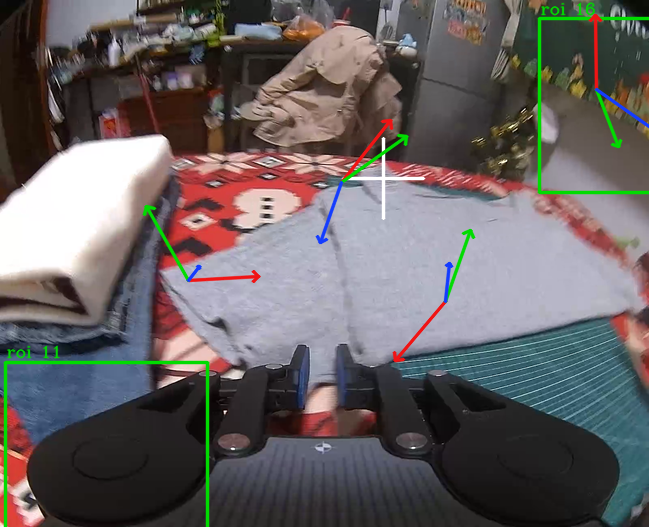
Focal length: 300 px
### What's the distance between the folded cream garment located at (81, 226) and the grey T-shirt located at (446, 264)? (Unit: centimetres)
about 27.4 centimetres

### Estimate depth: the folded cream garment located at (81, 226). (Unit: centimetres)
about 13.0 centimetres

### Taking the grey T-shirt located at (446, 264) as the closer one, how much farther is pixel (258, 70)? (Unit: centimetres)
about 116.0 centimetres

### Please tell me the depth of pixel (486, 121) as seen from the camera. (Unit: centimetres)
about 135.1 centimetres

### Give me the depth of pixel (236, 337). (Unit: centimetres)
about 17.3 centimetres

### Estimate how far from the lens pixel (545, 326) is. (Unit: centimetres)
about 20.6 centimetres

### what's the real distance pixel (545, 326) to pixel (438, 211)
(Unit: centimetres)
about 17.0 centimetres

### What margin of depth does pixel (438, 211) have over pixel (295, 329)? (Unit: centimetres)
about 12.8 centimetres

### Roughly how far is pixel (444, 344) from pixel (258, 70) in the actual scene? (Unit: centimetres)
about 182.7 centimetres

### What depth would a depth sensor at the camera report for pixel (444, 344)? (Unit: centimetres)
about 18.6 centimetres

